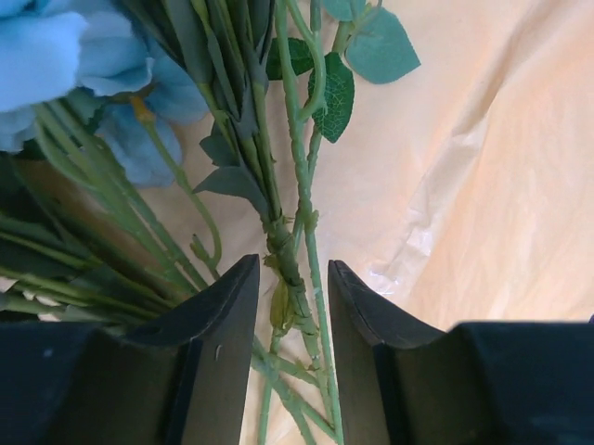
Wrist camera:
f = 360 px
The image puts the surface at (368, 70) at a depth of 170 millimeters.
The estimated depth of the surface at (379, 187) from the camera is 197 millimeters.
Depth-wise, of the surface at (162, 150) and the surface at (448, 92), the nearer is the surface at (162, 150).
The distance from the camera to the surface at (127, 127) is 119 millimeters.
Of the surface at (502, 67) and the surface at (477, 210), nearest the camera position is the surface at (502, 67).
